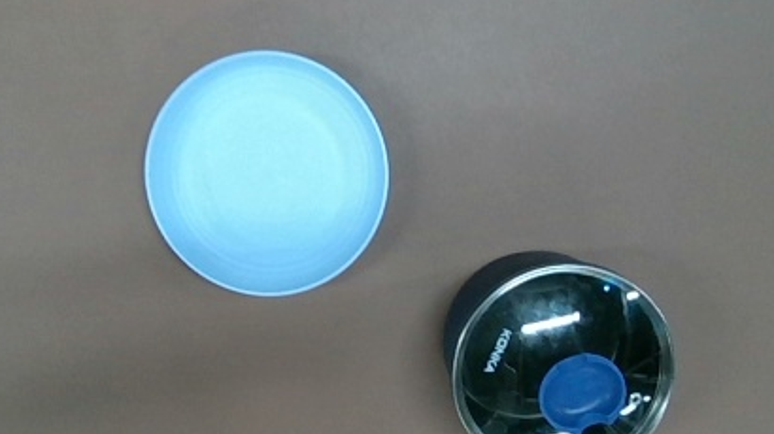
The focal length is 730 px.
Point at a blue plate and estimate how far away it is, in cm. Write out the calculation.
Pixel: (265, 155)
Edge pixels: (267, 51), (267, 295)
Size in pixels = 295 - 51 = 244 px
True size ~ 20.1 cm
Distance = focal length * true size / size in pixels = 730 * 20.1 / 244 = 60.1 cm
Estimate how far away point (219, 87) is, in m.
0.598
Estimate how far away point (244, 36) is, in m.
0.599
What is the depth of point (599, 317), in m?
0.545
